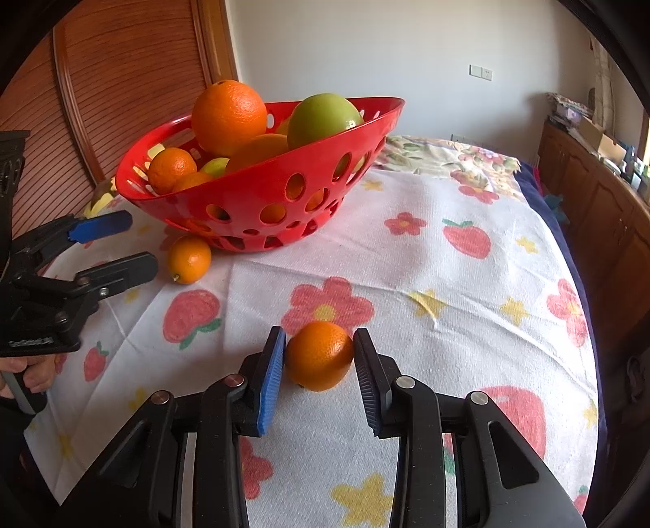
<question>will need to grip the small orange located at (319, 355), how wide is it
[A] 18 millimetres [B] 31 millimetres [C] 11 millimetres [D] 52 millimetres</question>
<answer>B</answer>
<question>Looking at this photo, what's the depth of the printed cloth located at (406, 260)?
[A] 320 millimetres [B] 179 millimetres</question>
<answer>B</answer>
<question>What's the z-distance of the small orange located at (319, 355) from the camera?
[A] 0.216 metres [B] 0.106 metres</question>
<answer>B</answer>
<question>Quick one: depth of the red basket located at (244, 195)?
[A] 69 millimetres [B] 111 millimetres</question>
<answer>B</answer>
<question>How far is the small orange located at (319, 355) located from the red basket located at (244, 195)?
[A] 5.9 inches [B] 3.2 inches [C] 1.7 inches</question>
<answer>B</answer>
